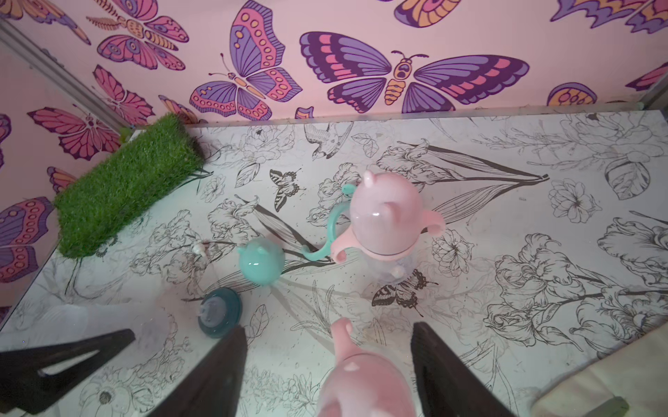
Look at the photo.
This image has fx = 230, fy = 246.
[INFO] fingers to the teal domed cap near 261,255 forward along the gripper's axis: 21.7 cm.
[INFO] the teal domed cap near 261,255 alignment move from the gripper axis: 10.2 cm left; 13.0 cm down.
